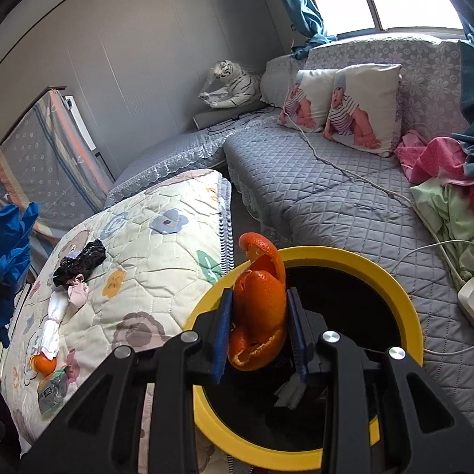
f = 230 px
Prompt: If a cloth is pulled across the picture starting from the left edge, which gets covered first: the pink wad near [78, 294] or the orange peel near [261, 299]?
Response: the pink wad

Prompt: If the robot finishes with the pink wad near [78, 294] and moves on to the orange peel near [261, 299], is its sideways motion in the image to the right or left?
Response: right

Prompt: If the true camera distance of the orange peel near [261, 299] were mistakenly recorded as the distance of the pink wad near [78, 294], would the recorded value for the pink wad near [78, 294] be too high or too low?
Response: too low

